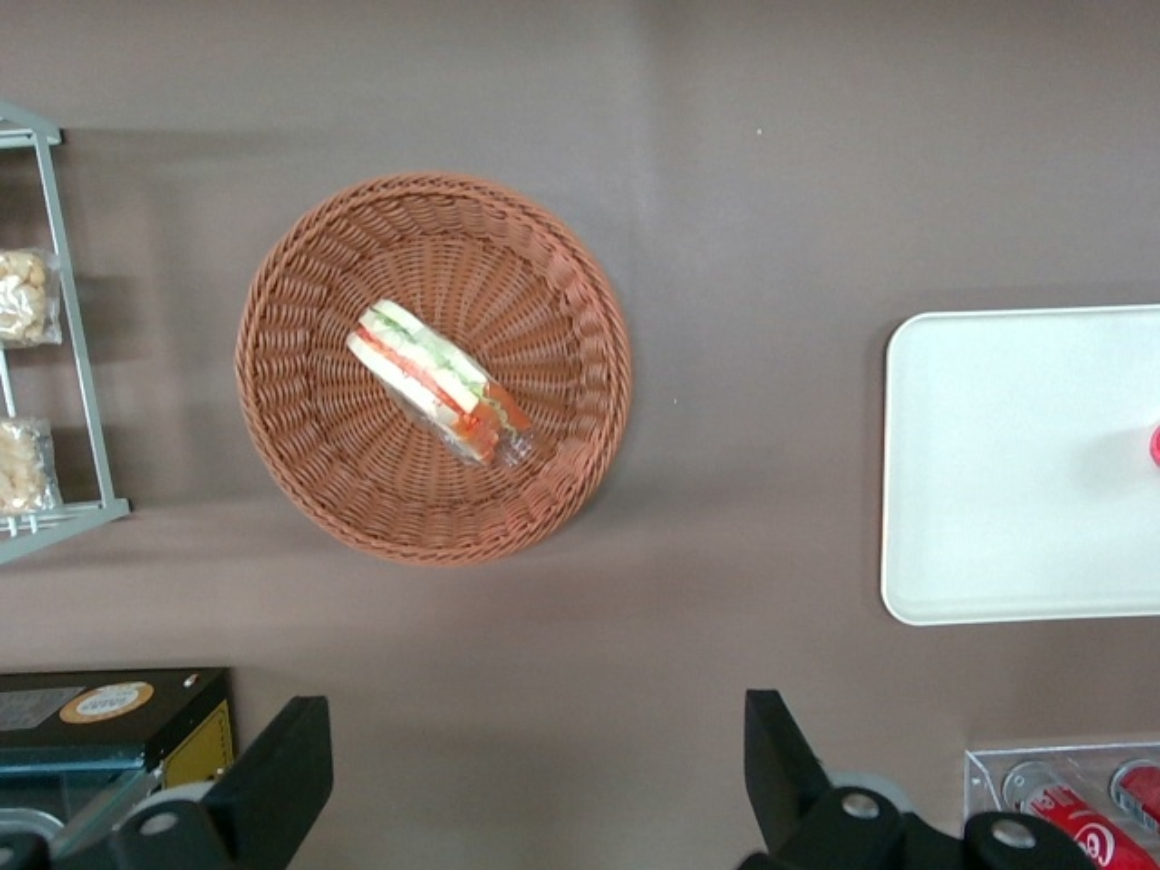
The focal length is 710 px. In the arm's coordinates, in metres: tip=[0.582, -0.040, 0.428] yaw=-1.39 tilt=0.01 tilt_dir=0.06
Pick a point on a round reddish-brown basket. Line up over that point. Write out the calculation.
Round reddish-brown basket: at (542, 490)
Where the gripper would land: (566, 432)
Gap right in the picture ~ -0.019 m
Gap up in the picture ~ -0.045 m
Picture right, in the arm's axes = (cos(yaw), sin(yaw)) = (cos(-1.39), sin(-1.39)) = (0.180, -0.984)
Picture up, in the arm's axes = (-sin(yaw), cos(yaw)) = (0.984, 0.180)
Move = gap right * picture right + gap up * picture up = -0.019 * (0.180, -0.984) + (-0.045) * (0.984, 0.180) = (-0.048, 0.011) m
Goal = tip + move = (0.582, -0.040) + (-0.048, 0.011) = (0.534, -0.029) m
Length of the move = sqrt((-0.048)**2 + 0.011**2) = 0.049 m
Already lined up (within 0.02 m)? 0.049 >= 0.02, so no
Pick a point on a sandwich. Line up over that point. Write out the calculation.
Sandwich: at (434, 379)
Where the gripper would land: (566, 432)
Gap right in the picture ~ -0.087 m
Gap up in the picture ~ 0.048 m
Picture right, in the arm's axes = (cos(yaw), sin(yaw)) = (cos(-1.39), sin(-1.39)) = (0.180, -0.984)
Picture up, in the arm's axes = (-sin(yaw), cos(yaw)) = (0.984, 0.180)
Move = gap right * picture right + gap up * picture up = -0.087 * (0.180, -0.984) + 0.048 * (0.984, 0.180) = (0.032, 0.094) m
Goal = tip + move = (0.582, -0.040) + (0.032, 0.094) = (0.614, 0.054) m
Length of the move = sqrt(0.032**2 + 0.094**2) = 0.099 m
Already lined up (within 0.02 m)? 0.099 >= 0.02, so no
